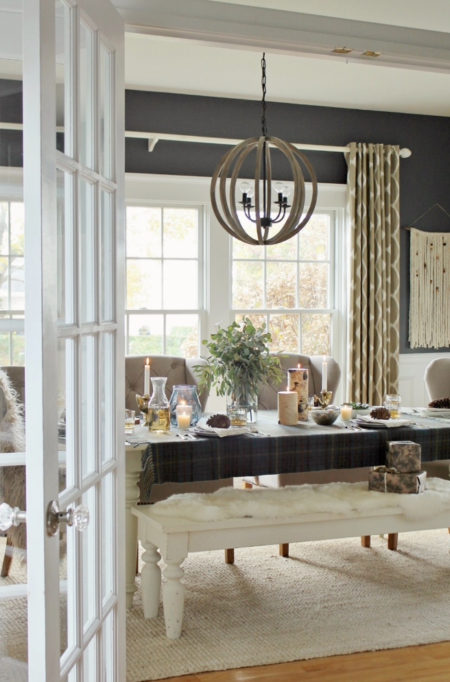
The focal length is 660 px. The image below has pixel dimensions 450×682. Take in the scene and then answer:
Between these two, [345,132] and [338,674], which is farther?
[345,132]

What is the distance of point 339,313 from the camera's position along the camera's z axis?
5545 mm

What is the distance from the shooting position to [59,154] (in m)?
1.33

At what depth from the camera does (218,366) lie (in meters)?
3.07

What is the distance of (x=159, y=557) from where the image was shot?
2595 mm

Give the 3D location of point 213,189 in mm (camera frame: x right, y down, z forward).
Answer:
(-57, -764, 3324)

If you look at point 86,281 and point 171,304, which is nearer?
point 86,281

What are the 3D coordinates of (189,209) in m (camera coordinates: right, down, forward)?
(-0.28, -1.04, 5.20)

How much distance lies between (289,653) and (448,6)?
330 centimetres

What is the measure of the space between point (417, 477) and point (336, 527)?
0.43 metres

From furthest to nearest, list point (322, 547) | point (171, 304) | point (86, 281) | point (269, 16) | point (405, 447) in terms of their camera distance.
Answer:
point (171, 304)
point (322, 547)
point (405, 447)
point (269, 16)
point (86, 281)

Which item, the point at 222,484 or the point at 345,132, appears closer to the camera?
the point at 222,484

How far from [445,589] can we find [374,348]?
2.70m

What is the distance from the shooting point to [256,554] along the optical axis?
341cm

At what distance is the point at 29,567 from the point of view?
1.25m

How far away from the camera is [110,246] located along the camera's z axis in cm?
174

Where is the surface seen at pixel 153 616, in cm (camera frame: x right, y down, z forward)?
(-29, 111, 265)

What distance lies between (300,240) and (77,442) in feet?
14.1

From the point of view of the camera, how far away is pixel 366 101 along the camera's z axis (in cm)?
522

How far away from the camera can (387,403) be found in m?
3.25

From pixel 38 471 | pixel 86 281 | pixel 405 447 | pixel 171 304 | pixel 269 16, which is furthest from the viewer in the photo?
pixel 171 304

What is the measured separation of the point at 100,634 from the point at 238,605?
1.26m

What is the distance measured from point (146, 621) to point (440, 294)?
407 cm
